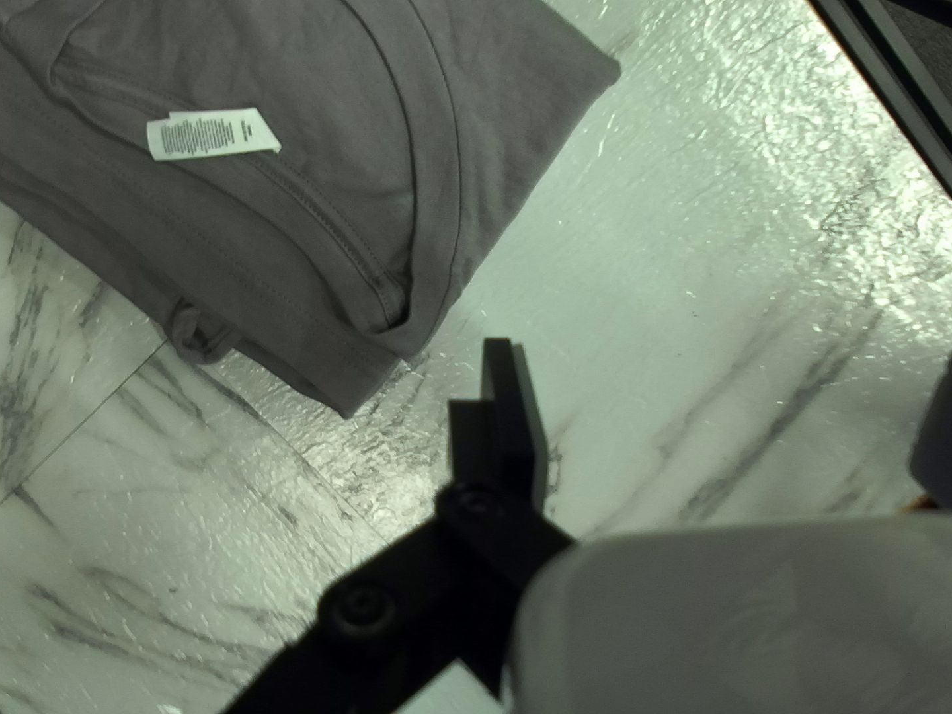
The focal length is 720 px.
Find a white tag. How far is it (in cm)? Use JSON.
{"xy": [211, 133], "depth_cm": 30.3}
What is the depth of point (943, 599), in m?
0.072
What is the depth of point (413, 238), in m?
0.316
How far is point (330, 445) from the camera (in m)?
0.373
